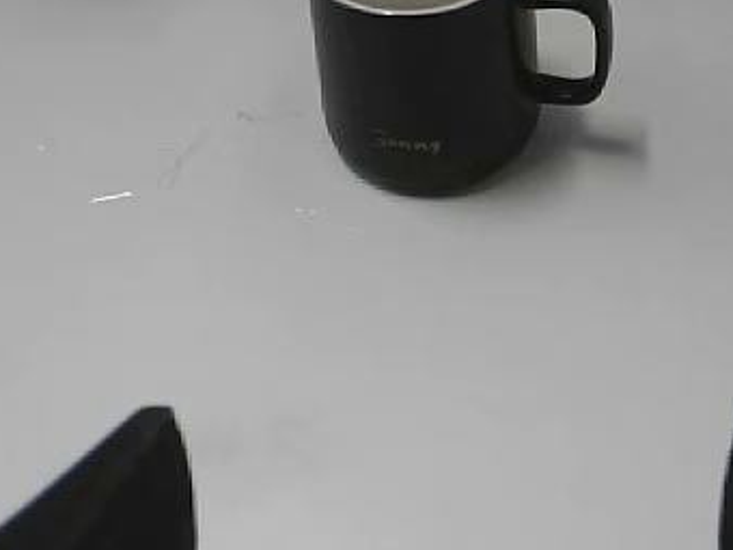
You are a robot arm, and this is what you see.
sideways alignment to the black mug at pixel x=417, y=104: 11 mm to the left
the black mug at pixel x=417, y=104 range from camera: 384 mm
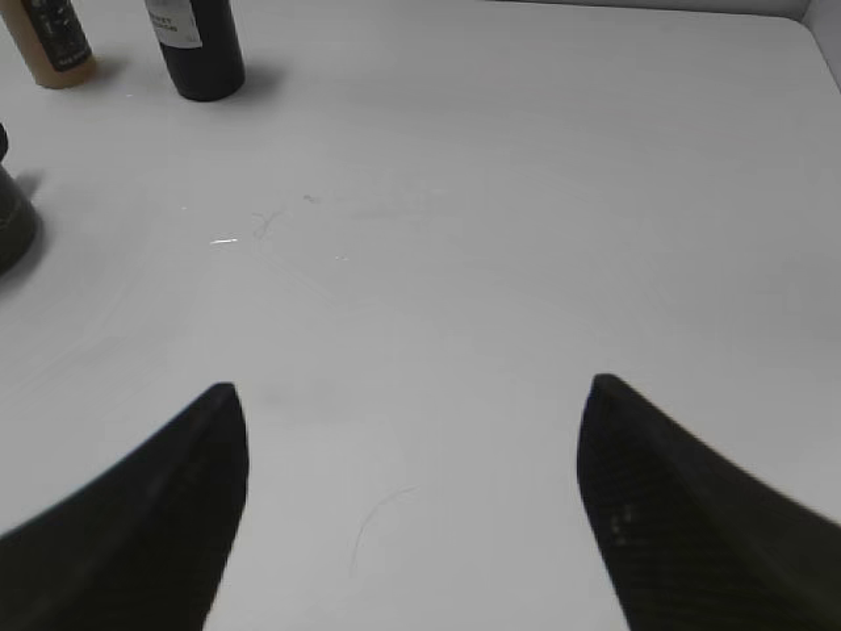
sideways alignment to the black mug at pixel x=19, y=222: 246 mm to the left
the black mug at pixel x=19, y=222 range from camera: 411 mm
